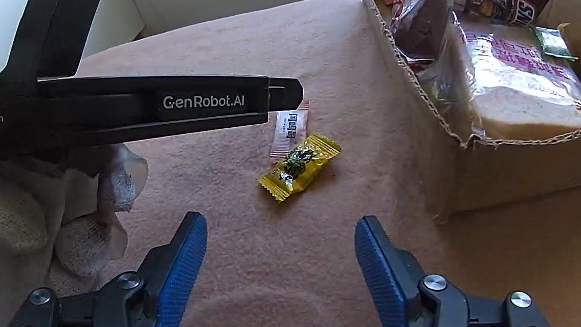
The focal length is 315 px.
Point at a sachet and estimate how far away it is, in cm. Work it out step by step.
Pixel: (289, 132)
Edge pixels: (275, 130), (306, 134)
Apparent span = √((306 − 275)² + (134 − 130)²) = 31 px
Real span ≈ 2.1 cm
Depth = focal length × real span / apparent span = 315 × 2.1 / 31 = 21.3 cm
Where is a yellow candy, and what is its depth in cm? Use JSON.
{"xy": [299, 168], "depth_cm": 17.0}
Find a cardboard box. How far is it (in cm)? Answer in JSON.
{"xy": [545, 159], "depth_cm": 8.4}
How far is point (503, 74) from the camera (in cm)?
12.1
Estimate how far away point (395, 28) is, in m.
0.173
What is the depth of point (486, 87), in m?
0.121
